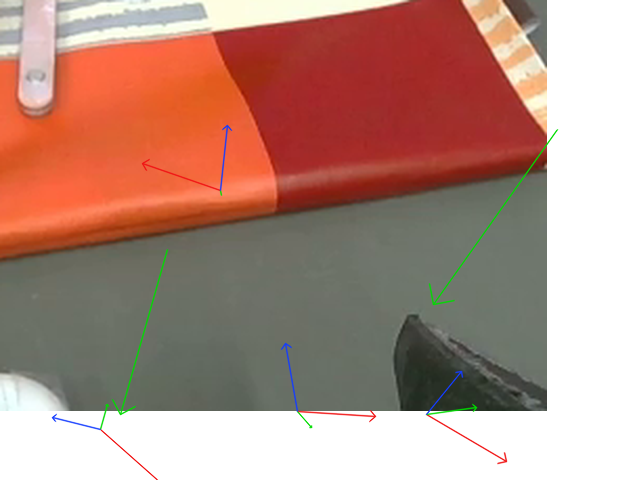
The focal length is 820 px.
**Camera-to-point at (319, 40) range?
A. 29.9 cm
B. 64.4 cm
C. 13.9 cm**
A

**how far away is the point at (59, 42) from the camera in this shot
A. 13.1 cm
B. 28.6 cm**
B

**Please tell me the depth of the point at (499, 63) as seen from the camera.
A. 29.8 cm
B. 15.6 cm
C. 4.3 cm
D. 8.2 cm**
A

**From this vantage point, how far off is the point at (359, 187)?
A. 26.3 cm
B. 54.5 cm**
A

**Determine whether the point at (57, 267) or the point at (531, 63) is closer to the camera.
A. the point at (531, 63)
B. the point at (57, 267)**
B

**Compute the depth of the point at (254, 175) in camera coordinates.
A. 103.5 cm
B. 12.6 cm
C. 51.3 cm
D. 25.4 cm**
D

